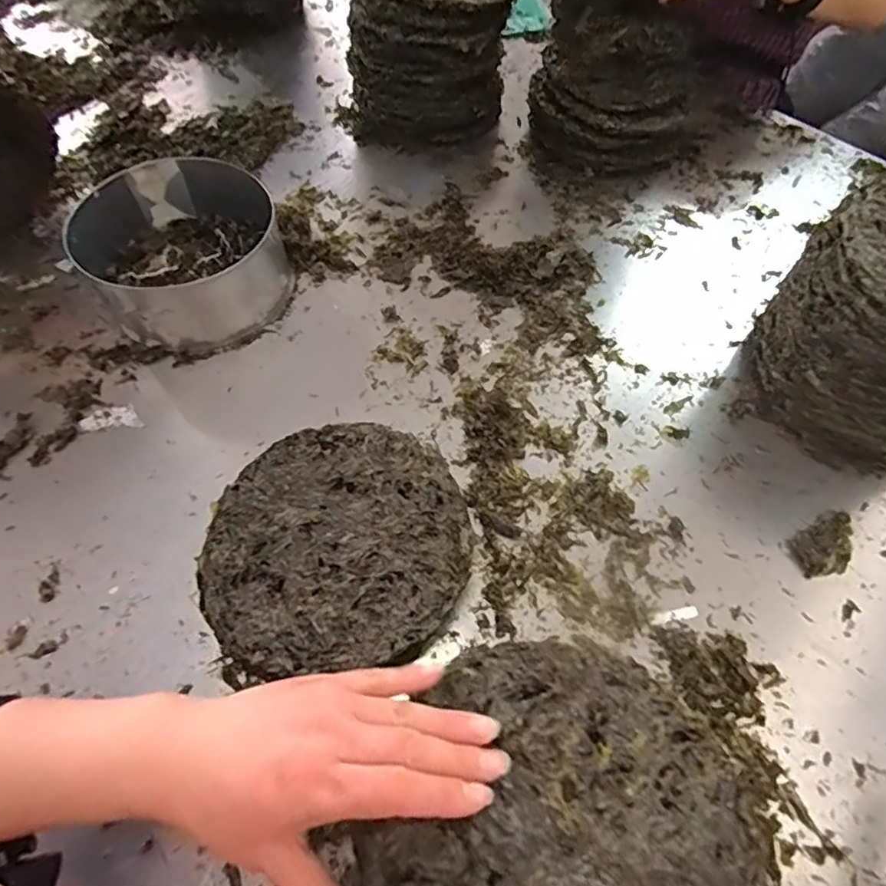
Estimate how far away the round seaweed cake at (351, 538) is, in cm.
45.3
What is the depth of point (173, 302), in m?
0.543
